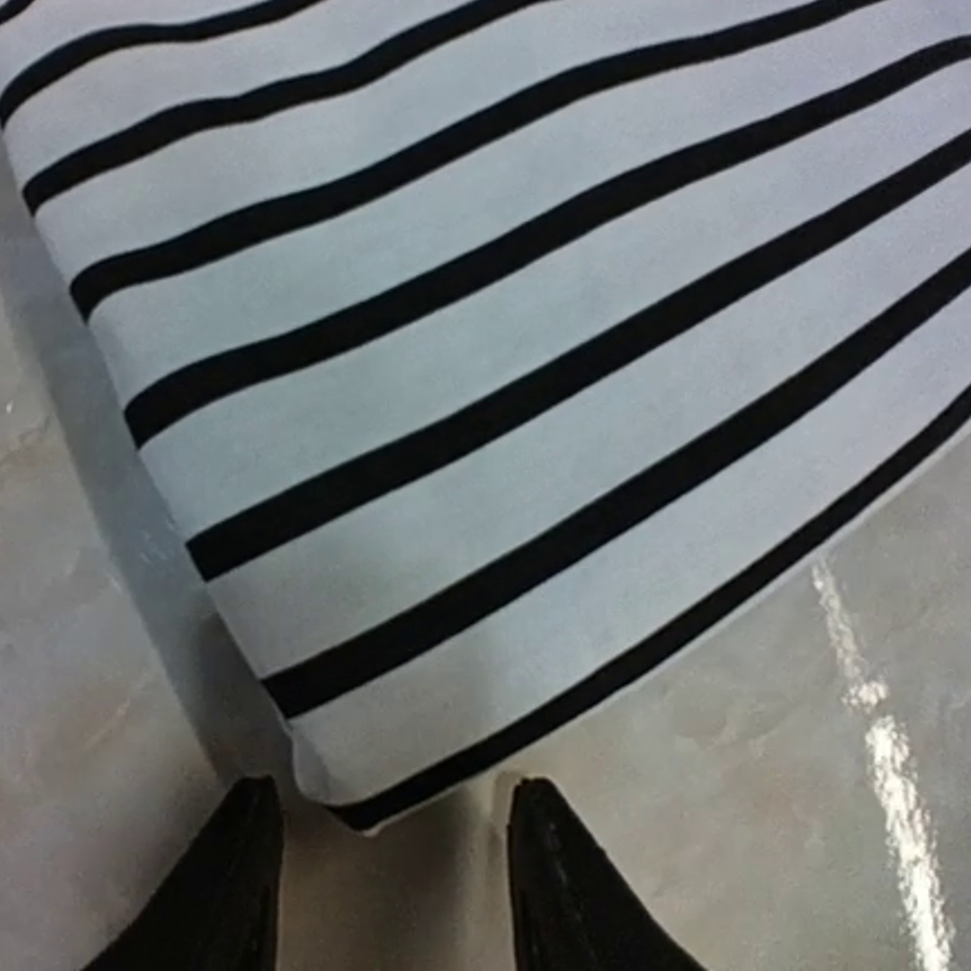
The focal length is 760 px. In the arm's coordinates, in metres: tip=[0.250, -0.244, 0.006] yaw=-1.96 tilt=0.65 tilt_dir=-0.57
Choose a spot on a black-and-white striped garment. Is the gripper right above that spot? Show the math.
Black-and-white striped garment: pixel (535, 260)
Going straight down, the gripper lands at: (395, 816)
Error right in the picture ≈ 0.019 m
Error up in the picture ≈ 0.076 m
Picture right, in the arm's axes = (cos(yaw), sin(yaw)) = (cos(-1.96), sin(-1.96)) = (-0.379, -0.925)
Picture up, in the arm's axes = (-sin(yaw), cos(yaw)) = (0.925, -0.379)
Move = error right × picture right + error up × picture up = 0.019 × (-0.379, -0.925) + 0.076 × (0.925, -0.379) = (0.063, -0.046) m
Goal = tip + move = (0.250, -0.244) + (0.063, -0.046) = (0.313, -0.290) m
Length of the move = √(0.063² + (-0.046)²) = 0.078 m
Lined up (within 0.02 m)? 0.078 ≥ 0.02, so no
